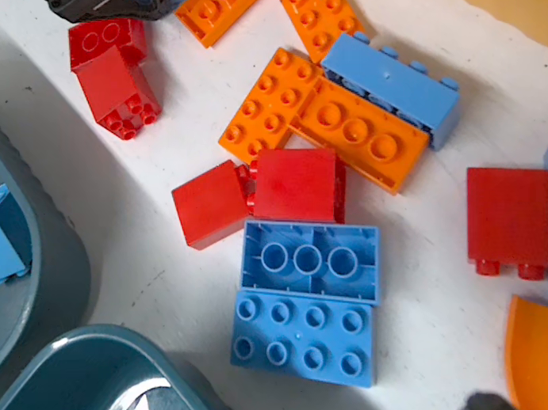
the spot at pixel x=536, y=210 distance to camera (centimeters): 24.7
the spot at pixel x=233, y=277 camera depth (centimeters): 29.2
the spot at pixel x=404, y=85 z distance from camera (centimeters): 25.5
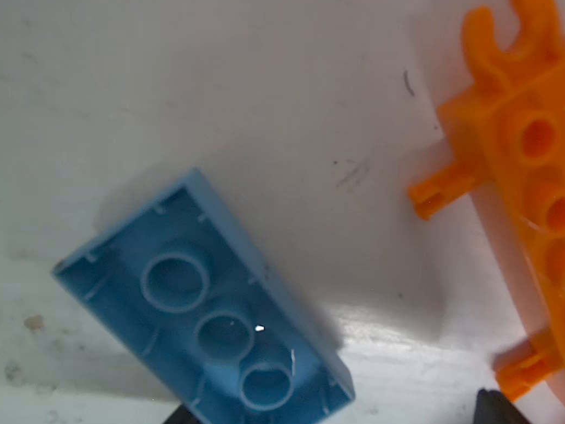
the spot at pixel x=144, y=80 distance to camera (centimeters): 8.0
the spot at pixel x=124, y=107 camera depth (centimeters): 8.2
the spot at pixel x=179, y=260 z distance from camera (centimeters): 8.2
